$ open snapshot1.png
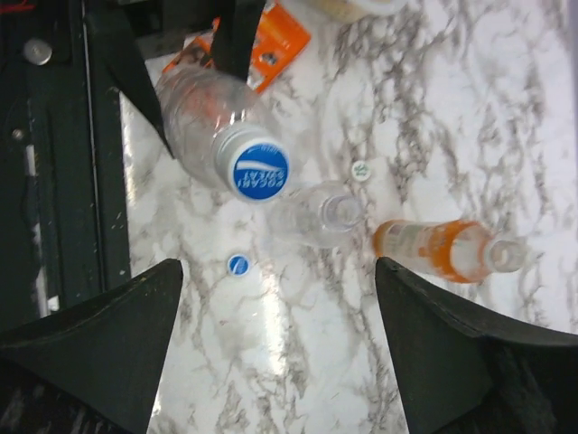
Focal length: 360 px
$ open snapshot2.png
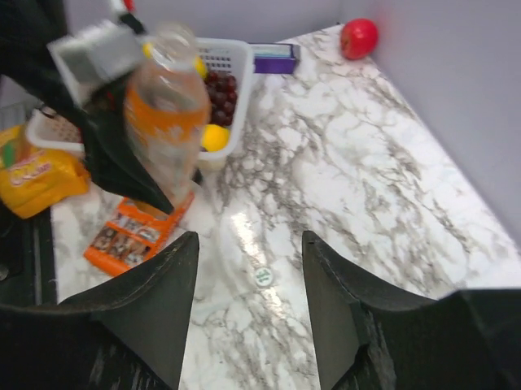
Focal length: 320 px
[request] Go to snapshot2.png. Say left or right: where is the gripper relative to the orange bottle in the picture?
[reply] Right.
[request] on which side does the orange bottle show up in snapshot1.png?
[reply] Right.
